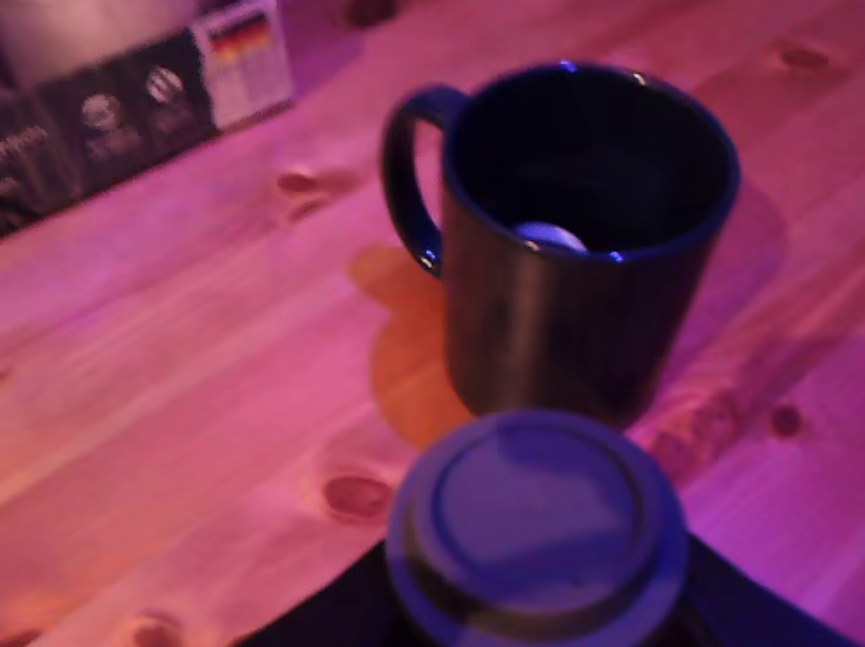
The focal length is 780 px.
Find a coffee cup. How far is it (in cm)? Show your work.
Position in the image: (537, 544)
Opposite edges: (434, 643), (651, 461)
Size in pixels = √((651 - 434)² + (643 - 461)²) = 283 px
Actual size ≈ 3.3 cm
Distance from the camera = focal length · actual size / size in pixels = 780 · 3.3 / 283 = 9.1 cm
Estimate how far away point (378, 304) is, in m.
0.300
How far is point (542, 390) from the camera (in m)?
0.240
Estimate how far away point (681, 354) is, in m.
0.293
